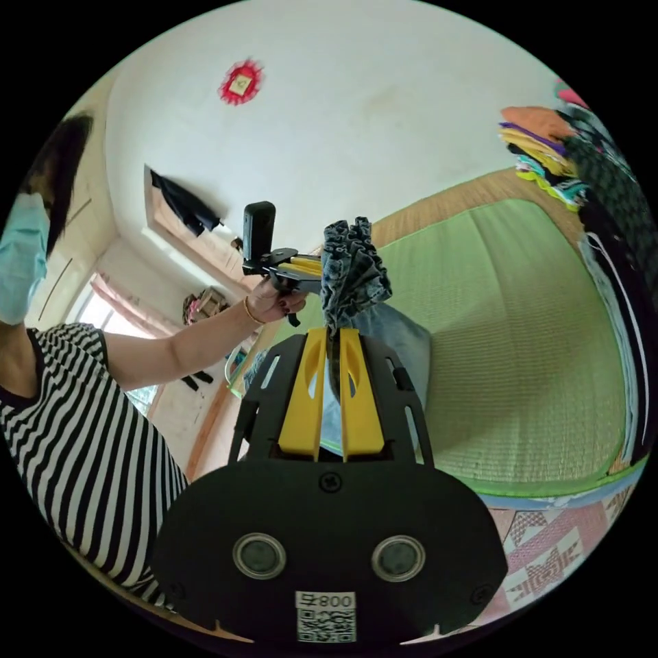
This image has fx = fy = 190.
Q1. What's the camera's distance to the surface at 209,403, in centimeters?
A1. 298.4

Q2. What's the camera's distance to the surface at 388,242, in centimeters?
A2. 84.1

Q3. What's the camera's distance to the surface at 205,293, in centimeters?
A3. 249.2

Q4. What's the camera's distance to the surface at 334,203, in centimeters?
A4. 104.0

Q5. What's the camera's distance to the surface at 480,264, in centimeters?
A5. 43.0

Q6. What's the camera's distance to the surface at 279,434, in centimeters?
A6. 6.3

